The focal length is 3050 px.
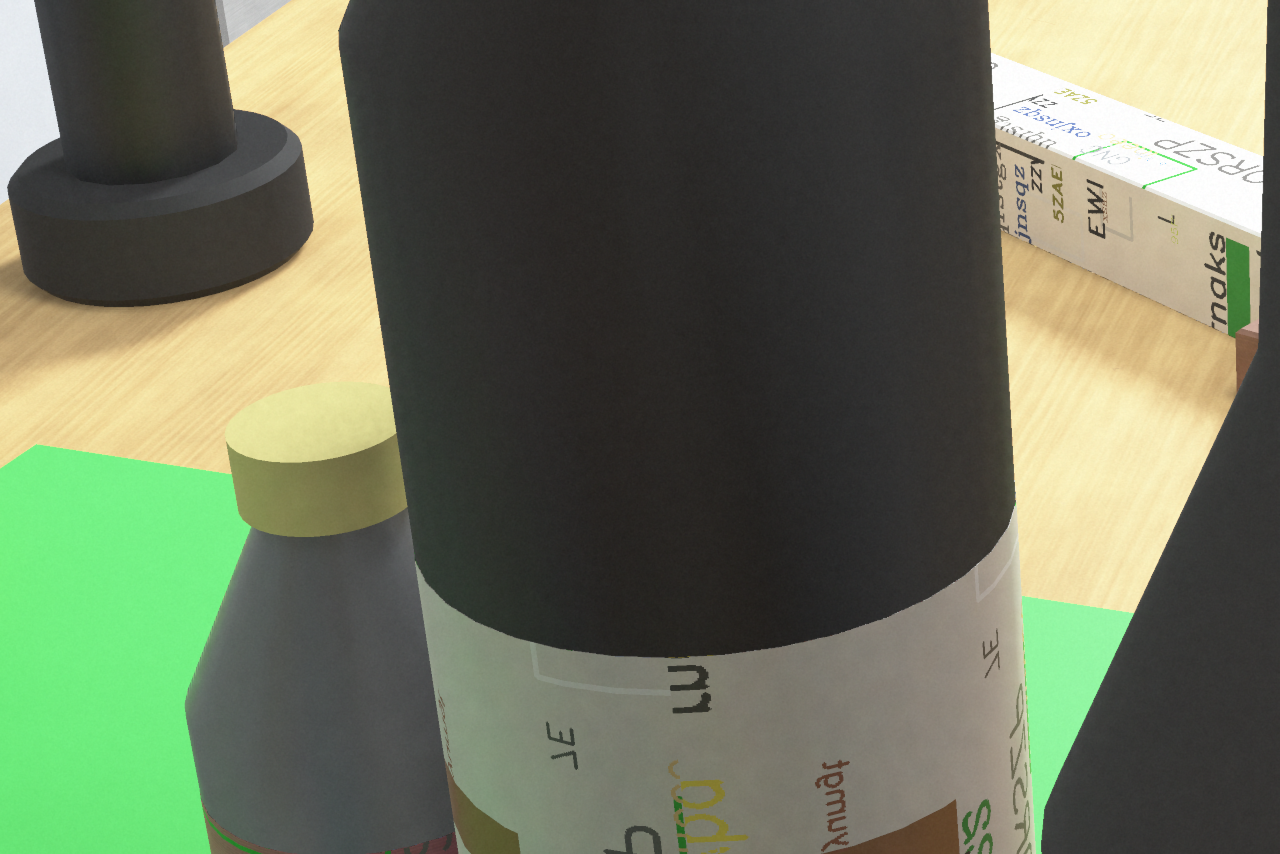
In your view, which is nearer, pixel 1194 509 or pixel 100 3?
pixel 1194 509

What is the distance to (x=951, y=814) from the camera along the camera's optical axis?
43.0 cm

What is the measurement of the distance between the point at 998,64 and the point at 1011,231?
0.230 feet

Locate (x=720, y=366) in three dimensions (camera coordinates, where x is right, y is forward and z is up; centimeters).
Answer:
(1.0, 38.8, 0.8)

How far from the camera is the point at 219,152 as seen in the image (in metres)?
0.972

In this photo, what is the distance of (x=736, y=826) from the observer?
16.41 inches

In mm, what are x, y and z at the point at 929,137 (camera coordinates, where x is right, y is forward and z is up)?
(37, 391, 37)

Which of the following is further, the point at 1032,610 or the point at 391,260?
the point at 1032,610

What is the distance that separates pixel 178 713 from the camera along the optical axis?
0.723 m

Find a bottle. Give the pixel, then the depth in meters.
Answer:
(320, 644), 0.480 meters

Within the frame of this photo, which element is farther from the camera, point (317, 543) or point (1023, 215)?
point (1023, 215)

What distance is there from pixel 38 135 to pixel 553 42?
3.253ft

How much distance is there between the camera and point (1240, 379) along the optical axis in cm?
81.5

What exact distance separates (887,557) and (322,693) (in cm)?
11.3

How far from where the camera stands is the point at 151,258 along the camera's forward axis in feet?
3.121

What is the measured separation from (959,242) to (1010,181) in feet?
1.764

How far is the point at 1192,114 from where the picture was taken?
3.357 feet

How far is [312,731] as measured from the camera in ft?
1.575
